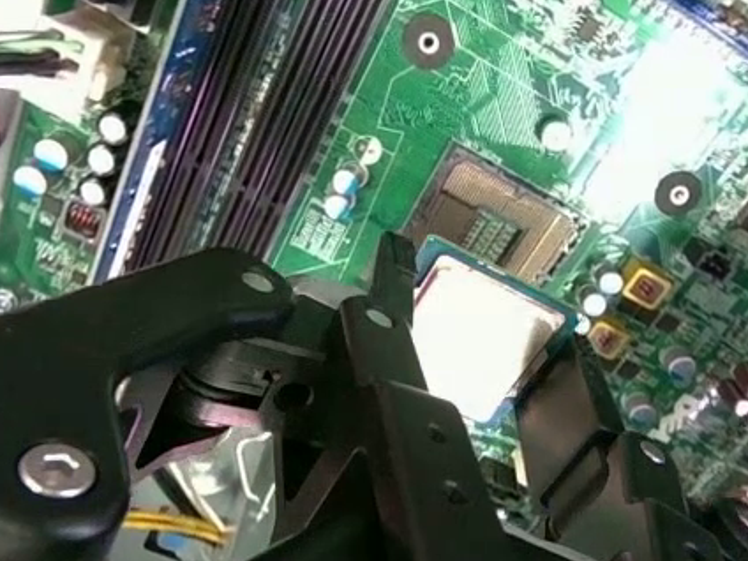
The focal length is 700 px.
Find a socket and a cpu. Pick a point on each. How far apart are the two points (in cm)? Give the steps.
Socket: at (496, 209), depth ≈ 18.3 cm
Cpu: at (482, 327), depth ≈ 14.5 cm
Offset across the image ≈ 3.4 cm
Depth offset = 18.3 − 14.5 = 3.8 cm
Total distance = √(offset across the image² + depth offset²) = √(3.4² + 3.8²) = 5.1 cm
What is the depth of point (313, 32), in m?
0.161
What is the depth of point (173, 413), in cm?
10.4
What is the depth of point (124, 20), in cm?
14.1
